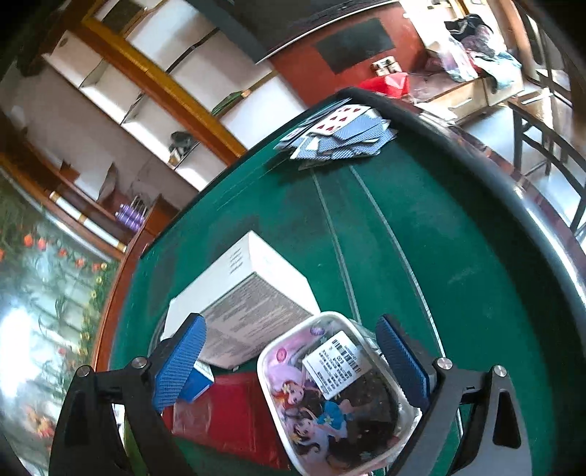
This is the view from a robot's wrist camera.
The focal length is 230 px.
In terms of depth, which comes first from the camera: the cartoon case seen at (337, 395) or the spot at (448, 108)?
the cartoon case seen at (337, 395)
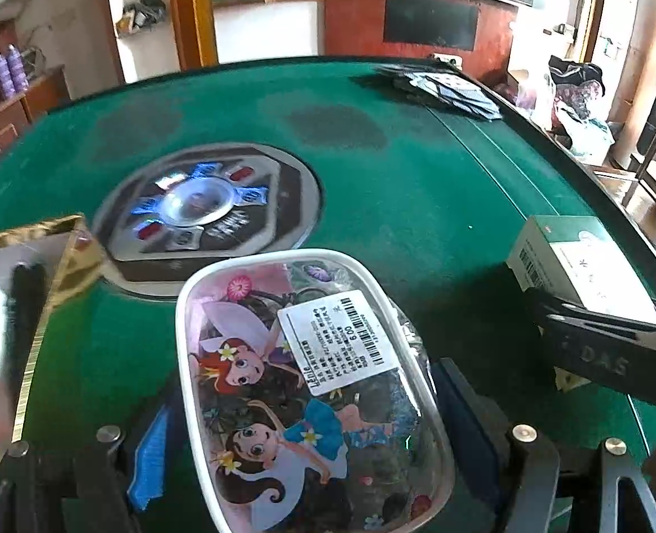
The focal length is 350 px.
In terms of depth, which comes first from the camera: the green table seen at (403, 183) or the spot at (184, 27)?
the green table seen at (403, 183)
